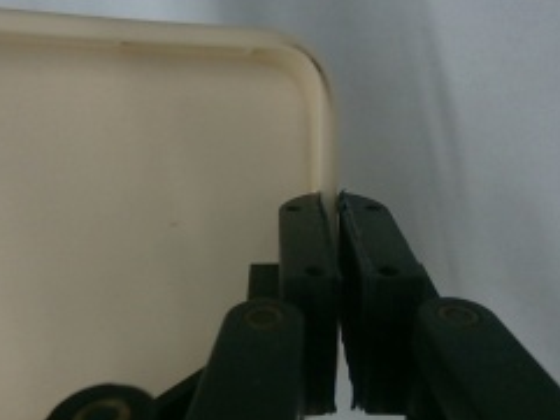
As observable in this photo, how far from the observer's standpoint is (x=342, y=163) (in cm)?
15.4

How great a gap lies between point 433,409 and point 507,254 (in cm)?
7.8

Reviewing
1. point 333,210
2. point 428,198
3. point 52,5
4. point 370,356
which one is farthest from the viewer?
point 52,5

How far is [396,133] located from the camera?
14.5cm

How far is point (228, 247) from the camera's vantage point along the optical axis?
133 mm

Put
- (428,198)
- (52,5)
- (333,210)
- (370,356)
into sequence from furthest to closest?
(52,5)
(428,198)
(333,210)
(370,356)

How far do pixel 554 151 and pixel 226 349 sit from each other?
0.102 metres

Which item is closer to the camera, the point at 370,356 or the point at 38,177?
the point at 370,356

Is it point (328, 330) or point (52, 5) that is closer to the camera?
point (328, 330)

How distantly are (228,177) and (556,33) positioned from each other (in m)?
0.088

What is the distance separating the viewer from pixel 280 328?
6.7 centimetres

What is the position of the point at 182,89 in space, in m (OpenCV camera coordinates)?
(-0.023, -0.028, 0.118)

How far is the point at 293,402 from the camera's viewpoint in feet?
0.175

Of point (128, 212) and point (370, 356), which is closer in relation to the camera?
point (370, 356)

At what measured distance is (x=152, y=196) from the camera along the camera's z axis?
12.4cm

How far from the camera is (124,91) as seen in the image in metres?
0.116

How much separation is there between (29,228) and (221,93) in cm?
5.5

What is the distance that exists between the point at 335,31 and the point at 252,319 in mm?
109

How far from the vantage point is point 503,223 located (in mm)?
132

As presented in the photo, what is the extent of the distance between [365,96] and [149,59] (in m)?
0.064

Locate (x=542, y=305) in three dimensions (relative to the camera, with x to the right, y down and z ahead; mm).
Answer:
(68, 25, 129)

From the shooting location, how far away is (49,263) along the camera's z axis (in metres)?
0.123

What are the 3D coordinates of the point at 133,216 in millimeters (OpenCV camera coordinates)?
(-36, 2, 124)
